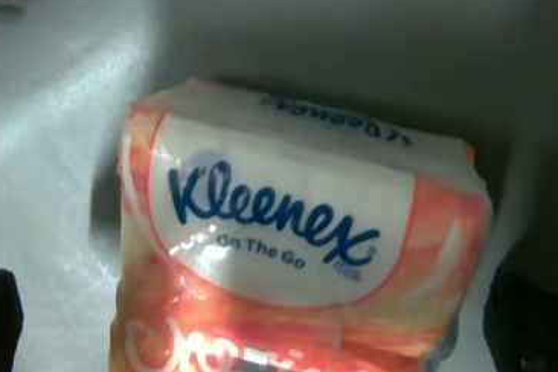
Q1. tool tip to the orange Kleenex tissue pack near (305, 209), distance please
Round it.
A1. 4 cm.

